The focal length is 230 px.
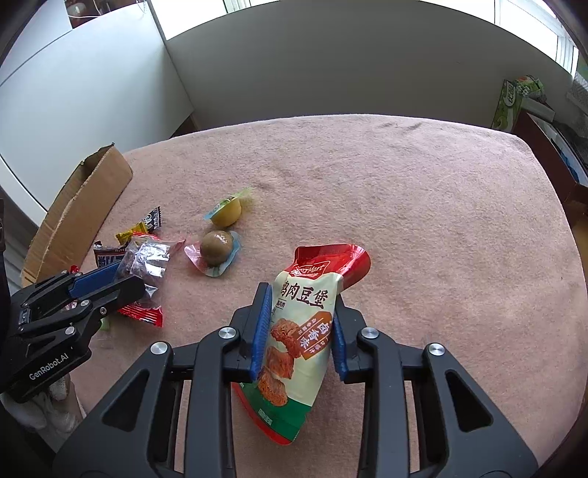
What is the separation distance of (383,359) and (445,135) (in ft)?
0.845

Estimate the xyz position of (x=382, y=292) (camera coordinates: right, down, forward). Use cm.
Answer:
(5.6, 3.9, 13.3)

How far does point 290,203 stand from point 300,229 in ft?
0.093

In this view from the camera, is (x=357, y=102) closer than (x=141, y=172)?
No

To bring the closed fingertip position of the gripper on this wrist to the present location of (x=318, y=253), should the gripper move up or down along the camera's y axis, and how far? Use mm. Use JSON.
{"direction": "up", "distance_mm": 25}

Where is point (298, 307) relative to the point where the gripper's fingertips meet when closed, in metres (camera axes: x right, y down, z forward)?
(0.000, -0.004, -0.035)

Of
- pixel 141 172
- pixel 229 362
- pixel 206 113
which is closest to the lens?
pixel 229 362

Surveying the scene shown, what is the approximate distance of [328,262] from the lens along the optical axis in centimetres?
10.8

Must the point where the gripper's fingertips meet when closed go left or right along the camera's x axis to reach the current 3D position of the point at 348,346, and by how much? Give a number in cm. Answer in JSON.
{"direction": "right", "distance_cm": 1.8}

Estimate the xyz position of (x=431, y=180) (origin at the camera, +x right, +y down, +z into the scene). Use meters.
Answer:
(0.123, -0.046, 0.174)

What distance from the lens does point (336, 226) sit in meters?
0.167

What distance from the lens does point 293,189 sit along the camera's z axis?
7.70 inches

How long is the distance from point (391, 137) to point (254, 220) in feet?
0.555

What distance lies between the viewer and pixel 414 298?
12.5 cm

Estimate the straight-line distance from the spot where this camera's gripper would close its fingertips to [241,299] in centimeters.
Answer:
4.4

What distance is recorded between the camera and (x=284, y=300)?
10.0 cm

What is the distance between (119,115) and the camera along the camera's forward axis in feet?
1.342

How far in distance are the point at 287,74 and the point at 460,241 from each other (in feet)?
2.199

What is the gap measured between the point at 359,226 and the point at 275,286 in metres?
0.083

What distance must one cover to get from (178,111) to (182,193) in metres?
0.626

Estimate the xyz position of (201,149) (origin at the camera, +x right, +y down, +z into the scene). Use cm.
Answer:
(-12.4, -10.8, 26.7)

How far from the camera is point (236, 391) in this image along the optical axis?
110 millimetres

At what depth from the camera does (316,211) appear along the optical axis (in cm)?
17.7

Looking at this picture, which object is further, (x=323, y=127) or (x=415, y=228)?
(x=323, y=127)

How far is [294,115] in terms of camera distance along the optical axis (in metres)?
0.700

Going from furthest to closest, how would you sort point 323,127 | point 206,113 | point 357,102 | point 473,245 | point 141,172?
point 206,113, point 357,102, point 141,172, point 323,127, point 473,245

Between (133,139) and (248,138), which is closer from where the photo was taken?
(248,138)
